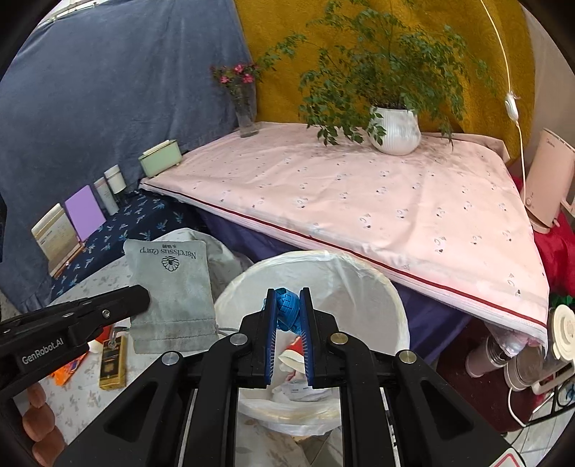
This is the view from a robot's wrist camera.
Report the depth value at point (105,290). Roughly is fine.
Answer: 37 centimetres
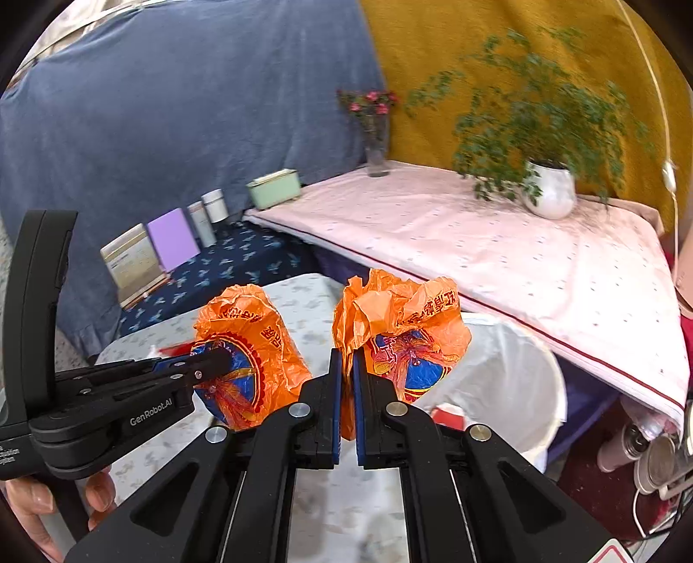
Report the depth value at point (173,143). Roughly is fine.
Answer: 74 centimetres
